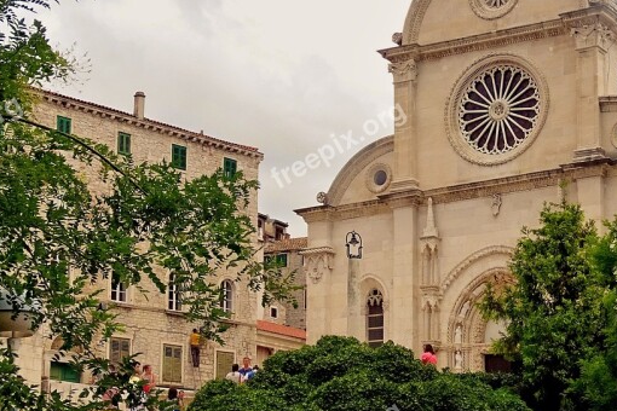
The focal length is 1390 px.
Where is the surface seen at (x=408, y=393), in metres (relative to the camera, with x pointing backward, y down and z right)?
(-26.98, 3.65, 1.93)

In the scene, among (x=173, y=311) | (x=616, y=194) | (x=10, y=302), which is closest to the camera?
(x=10, y=302)

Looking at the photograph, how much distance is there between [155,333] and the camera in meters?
57.9

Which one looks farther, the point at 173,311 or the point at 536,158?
the point at 173,311

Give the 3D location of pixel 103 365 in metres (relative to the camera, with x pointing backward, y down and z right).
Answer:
(-14.89, 1.70, -2.17)

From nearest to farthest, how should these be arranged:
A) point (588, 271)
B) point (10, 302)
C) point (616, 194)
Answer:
point (10, 302) < point (588, 271) < point (616, 194)

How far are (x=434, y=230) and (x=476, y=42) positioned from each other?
20.9 ft

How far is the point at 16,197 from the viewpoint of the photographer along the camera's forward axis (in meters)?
14.7

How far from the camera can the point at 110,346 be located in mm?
55839

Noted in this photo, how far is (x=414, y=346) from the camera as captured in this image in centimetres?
4446

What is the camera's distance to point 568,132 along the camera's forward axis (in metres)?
43.2

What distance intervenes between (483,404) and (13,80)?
52.2ft

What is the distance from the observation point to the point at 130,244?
48.8 feet

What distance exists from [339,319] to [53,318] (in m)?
31.7

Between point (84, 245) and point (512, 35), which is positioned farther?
point (512, 35)

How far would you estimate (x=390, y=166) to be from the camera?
47409 millimetres

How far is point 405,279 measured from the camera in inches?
1780

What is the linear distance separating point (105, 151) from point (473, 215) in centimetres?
2972

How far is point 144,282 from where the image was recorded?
59205 mm

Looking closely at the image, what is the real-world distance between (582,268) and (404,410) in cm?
957

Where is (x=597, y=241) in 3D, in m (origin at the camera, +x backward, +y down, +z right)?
(-30.10, 0.78, 6.28)

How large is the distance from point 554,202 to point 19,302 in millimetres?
29394

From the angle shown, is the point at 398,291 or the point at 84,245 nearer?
the point at 84,245
